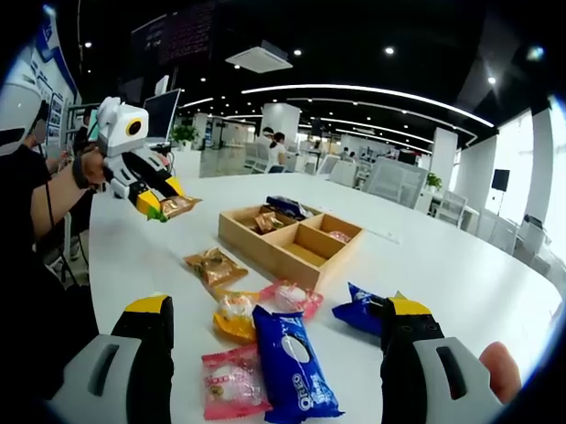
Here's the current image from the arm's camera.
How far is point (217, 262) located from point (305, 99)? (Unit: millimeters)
around 5642 millimeters

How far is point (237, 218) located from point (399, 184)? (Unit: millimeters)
around 1213 millimeters

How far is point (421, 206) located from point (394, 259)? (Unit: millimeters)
around 2952 millimeters

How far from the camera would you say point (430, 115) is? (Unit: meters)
around 3.388 meters

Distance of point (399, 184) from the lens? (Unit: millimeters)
around 1154 millimeters

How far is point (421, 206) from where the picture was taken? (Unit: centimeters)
around 253.1 centimeters

